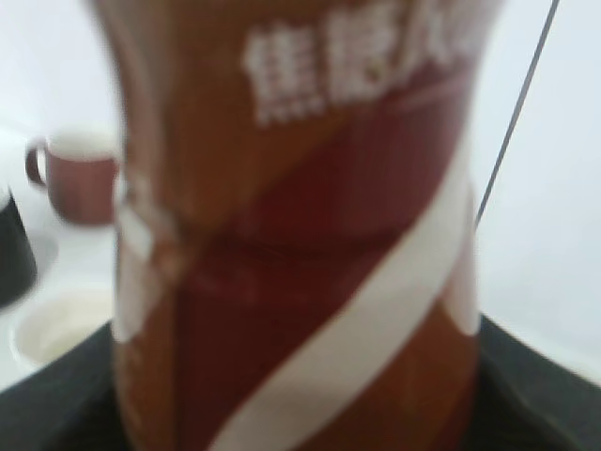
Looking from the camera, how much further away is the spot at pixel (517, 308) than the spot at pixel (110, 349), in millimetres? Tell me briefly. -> 340 mm farther.
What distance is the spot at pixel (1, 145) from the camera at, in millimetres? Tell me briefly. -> 599 mm, roughly.
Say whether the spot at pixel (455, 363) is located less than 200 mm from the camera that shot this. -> Yep.
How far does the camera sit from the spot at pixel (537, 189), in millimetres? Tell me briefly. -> 387 mm or so.
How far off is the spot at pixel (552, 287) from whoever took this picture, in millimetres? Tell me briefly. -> Close to 410 mm.
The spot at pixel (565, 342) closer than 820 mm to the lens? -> Yep.
